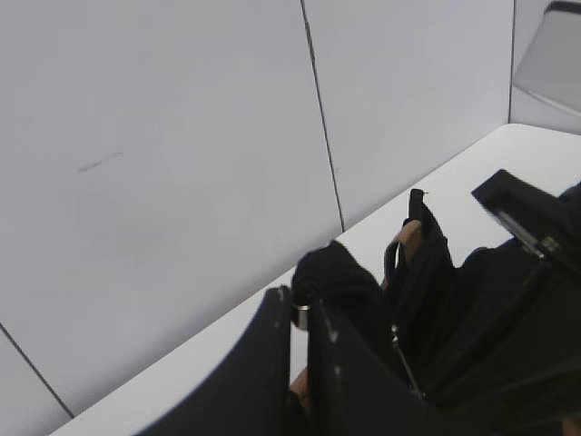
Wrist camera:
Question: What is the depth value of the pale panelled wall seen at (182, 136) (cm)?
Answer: The pale panelled wall seen at (182, 136) sits about 44.1 centimeters away.

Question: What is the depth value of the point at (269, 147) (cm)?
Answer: The point at (269, 147) sits about 51.1 centimeters away.

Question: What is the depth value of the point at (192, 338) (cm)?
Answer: The point at (192, 338) sits about 50.4 centimeters away.

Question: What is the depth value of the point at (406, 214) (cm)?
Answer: The point at (406, 214) sits about 63.0 centimeters away.

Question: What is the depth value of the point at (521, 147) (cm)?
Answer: The point at (521, 147) sits about 72.5 centimeters away.

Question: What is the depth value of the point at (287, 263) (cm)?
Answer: The point at (287, 263) sits about 59.3 centimeters away.

